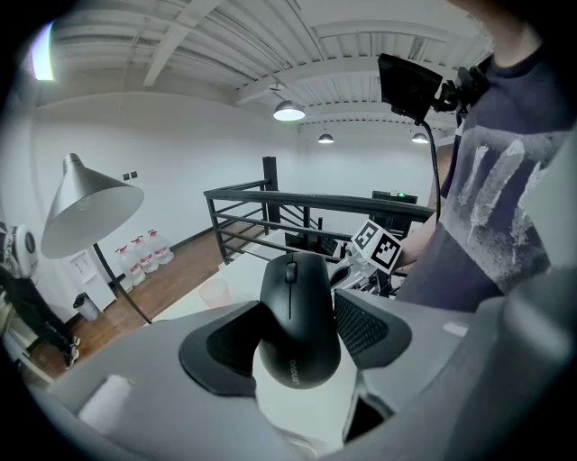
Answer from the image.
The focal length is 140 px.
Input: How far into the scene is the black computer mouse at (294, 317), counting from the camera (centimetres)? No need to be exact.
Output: Depth: 9 centimetres.
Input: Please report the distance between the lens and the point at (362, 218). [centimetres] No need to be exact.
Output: 353 centimetres or so.
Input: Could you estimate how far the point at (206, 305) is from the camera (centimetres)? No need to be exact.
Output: 36 centimetres or so.
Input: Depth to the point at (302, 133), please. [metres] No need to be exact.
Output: 4.47 metres, roughly.
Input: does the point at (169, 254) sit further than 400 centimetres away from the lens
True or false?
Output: False
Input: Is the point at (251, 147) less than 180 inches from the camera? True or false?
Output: True
